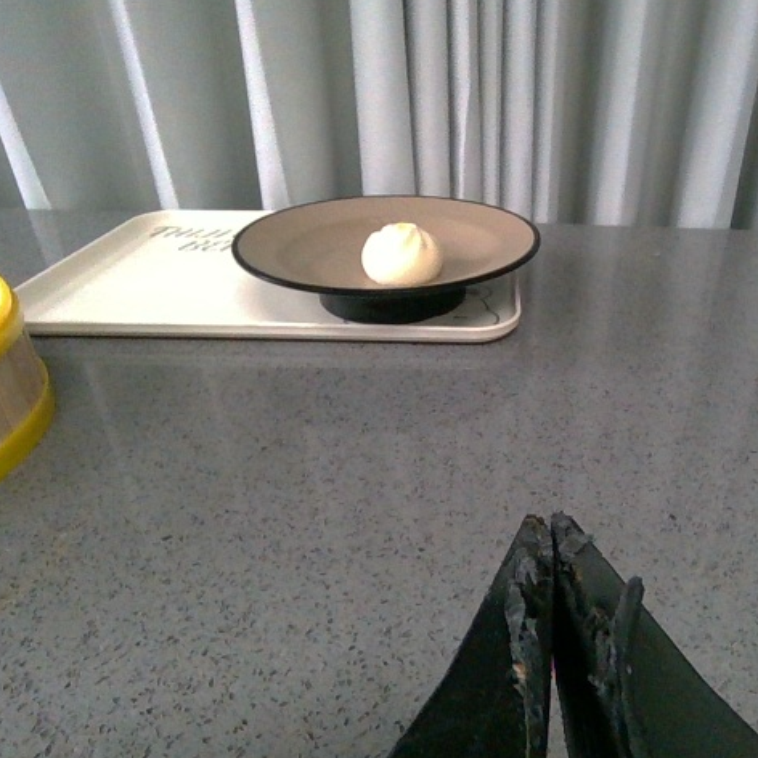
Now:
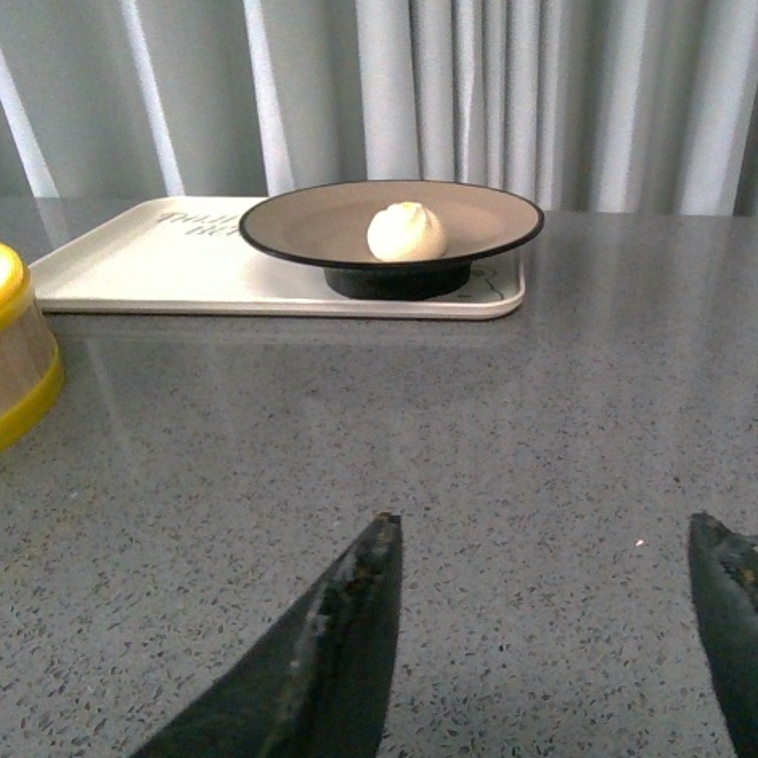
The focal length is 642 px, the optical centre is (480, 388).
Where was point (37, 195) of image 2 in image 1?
[29, 207]
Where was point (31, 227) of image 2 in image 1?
[23, 241]
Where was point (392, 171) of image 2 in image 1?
[388, 183]
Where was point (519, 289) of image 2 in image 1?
[515, 311]
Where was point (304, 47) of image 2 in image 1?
[298, 58]
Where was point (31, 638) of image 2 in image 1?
[17, 694]
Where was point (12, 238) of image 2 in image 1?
[3, 254]
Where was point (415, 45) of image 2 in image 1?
[410, 57]
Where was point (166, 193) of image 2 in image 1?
[159, 205]
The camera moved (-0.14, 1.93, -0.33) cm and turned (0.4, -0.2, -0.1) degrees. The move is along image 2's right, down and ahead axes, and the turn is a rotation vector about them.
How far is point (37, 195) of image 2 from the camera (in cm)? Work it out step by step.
Match in image 1: (29, 207)
Lens distortion: small
With the camera's turn undone = (29, 207) rotated by (-0.4, 0.2, 0.1) degrees = (34, 211)
Parallax in y = 211 - 195 = 16 px
Pixels from centre = 211 - 388 = -177 px
Depth = (focal length * move down - pixels from centre * move ahead) / parallax = (642 * 1.93 - (-177) * (-0.33)) / 16 = (1239.06 - 58.41) / 16 = 1180.65 / 16 = 73.8 cm
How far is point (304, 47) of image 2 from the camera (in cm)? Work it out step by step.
Match in image 1: (298, 58)
Lens distortion: small
With the camera's turn undone = (298, 58) rotated by (-0.4, 0.2, 0.1) degrees = (302, 64)
Parallax in y = 64 - 47 = 17 px
Pixels from centre = 64 - 388 = -324 px
Depth = (focal length * move down - pixels from centre * move ahead) / parallax = (642 * 1.93 - (-324) * (-0.33)) / 17 = (1239.06 - 106.92) / 17 = 1132.14 / 17 = 66.6 cm
